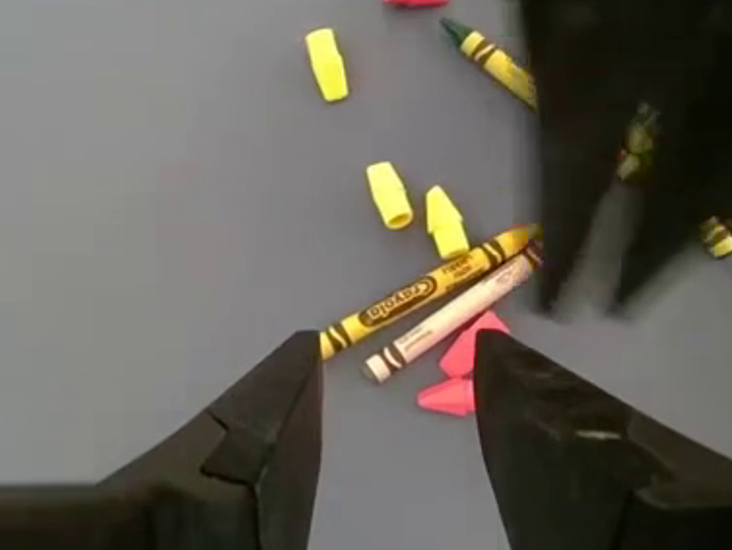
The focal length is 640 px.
the dark green crayon located at x=494, y=61 camera depth (mm): 229
remaining stroke from the jaw tips to the long yellow crayon located at x=424, y=294 (mm): 100
left or right from the jaws to the dark green crayon located at x=494, y=61: right
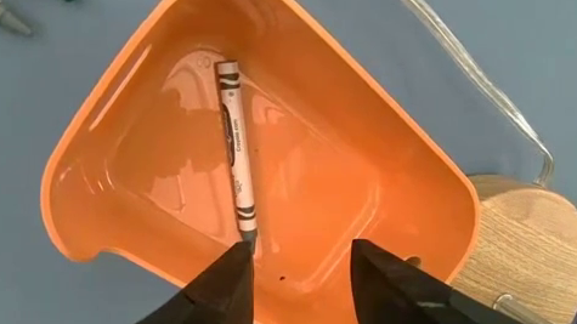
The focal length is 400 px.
the orange tray located at x=179, y=125 camera depth (mm): 173
left or right from the jaws to the orange tray located at x=179, y=125: left
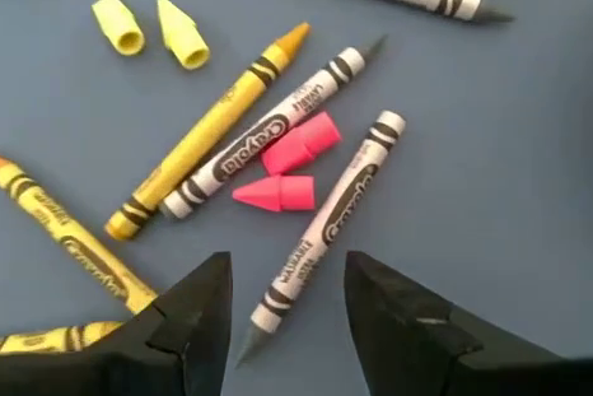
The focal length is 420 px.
the pale grey crayon located at x=323, y=234 camera depth (mm): 127
left or right from the jaws to the long yellow crayon located at x=205, y=127: left
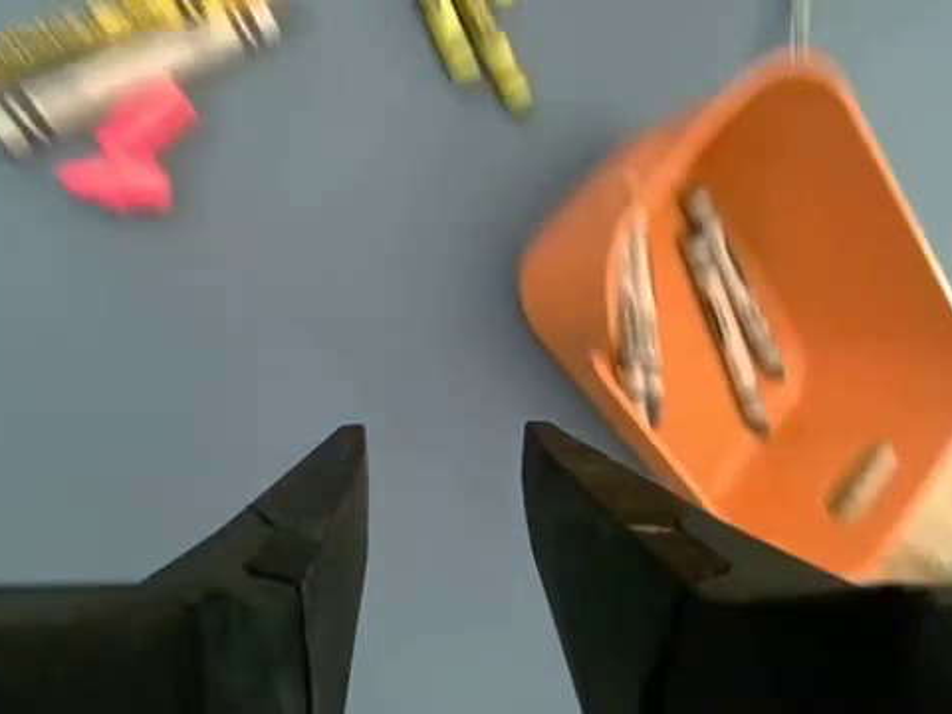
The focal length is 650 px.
the orange tray located at x=861, y=298 camera depth (mm): 229
left or right from the jaws to the orange tray located at x=861, y=298: right
